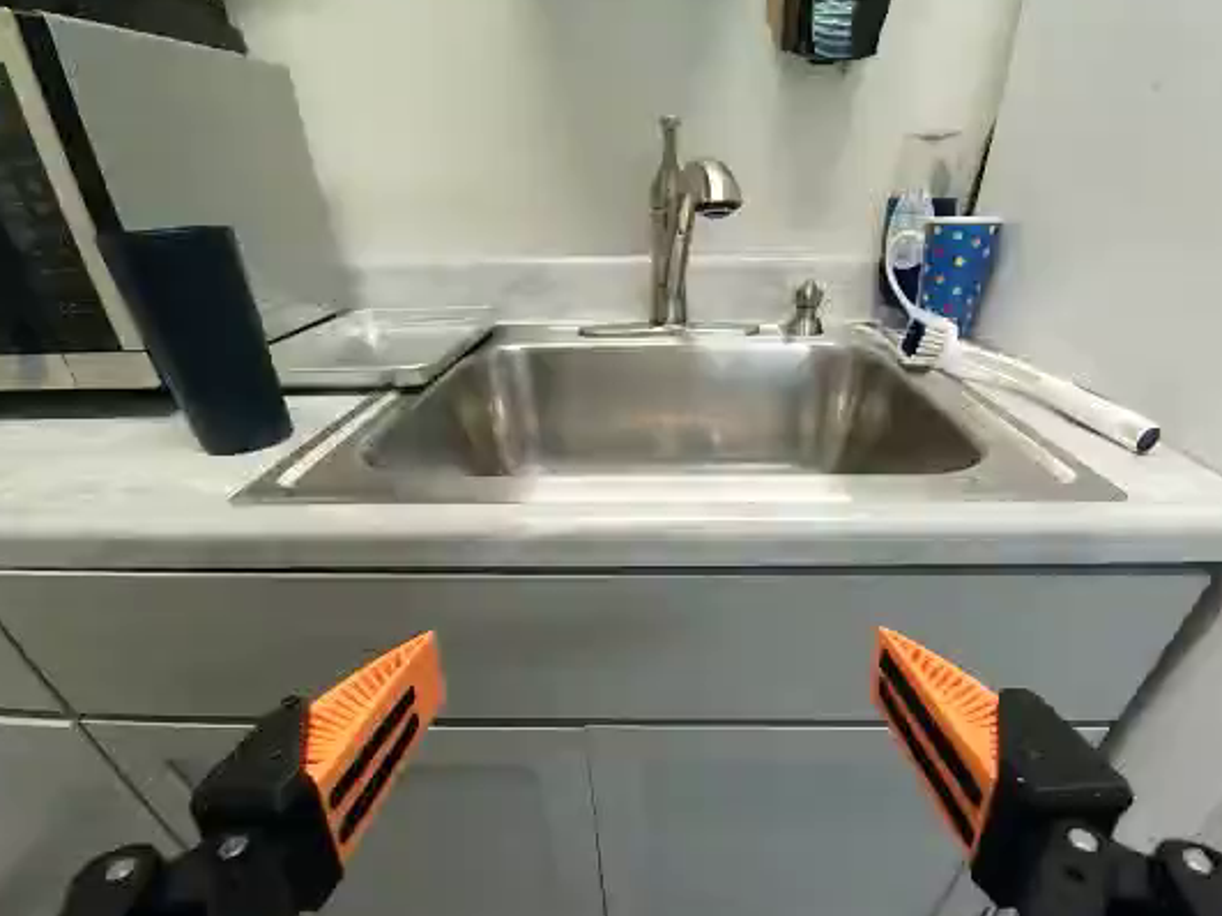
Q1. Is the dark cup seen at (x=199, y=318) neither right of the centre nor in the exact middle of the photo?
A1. yes

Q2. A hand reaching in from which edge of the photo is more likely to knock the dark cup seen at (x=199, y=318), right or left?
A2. left

